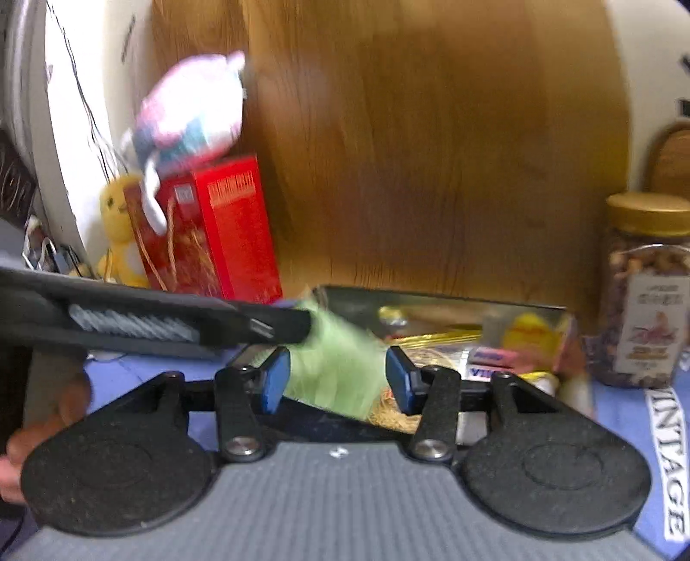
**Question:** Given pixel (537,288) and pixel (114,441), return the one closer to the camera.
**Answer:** pixel (114,441)

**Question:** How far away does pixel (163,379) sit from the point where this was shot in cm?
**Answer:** 8.1 centimeters

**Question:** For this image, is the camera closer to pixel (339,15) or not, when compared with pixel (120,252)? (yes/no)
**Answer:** yes

